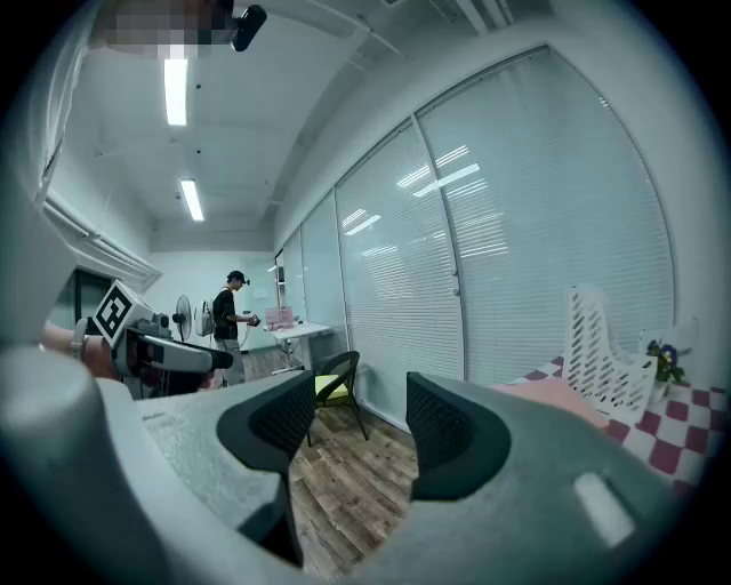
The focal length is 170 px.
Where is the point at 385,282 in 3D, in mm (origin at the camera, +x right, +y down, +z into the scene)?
(134, -41, 1099)

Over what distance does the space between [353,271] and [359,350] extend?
633 mm

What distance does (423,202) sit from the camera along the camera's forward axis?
0.850 meters

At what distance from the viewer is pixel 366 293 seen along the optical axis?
4.074 ft

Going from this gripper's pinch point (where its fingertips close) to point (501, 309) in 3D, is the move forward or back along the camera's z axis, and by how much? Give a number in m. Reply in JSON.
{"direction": "forward", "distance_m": 0.519}

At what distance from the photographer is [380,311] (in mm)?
1147

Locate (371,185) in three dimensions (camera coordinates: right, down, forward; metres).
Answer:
(0.051, -0.731, 1.113)

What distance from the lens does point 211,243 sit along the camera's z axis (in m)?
2.774

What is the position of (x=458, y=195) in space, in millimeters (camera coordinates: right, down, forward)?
(450, -446, 709)

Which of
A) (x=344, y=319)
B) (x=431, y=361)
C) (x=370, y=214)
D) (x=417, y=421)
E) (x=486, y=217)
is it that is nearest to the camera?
(x=417, y=421)

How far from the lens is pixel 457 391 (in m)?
0.064

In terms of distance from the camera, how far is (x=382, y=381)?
46.74 inches

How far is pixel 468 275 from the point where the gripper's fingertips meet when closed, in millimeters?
795

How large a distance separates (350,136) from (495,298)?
1.643 m

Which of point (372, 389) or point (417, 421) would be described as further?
point (372, 389)

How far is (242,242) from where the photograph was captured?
305.1 cm

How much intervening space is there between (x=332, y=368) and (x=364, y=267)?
889mm

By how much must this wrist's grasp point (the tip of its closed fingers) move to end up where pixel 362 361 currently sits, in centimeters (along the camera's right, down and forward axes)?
(-0.8, 52.9, 122.0)

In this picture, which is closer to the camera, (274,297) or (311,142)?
(311,142)

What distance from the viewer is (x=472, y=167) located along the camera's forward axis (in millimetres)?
634

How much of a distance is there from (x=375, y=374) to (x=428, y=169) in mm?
1394

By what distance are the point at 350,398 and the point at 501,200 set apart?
4.800 feet

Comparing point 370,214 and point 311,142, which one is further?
point 311,142

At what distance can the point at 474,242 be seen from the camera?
2.262ft

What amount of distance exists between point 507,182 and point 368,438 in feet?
5.729

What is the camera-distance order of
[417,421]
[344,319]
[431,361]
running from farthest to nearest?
[344,319] > [431,361] > [417,421]

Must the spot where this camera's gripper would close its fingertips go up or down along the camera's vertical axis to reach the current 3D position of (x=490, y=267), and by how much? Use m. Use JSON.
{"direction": "up", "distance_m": 0.145}
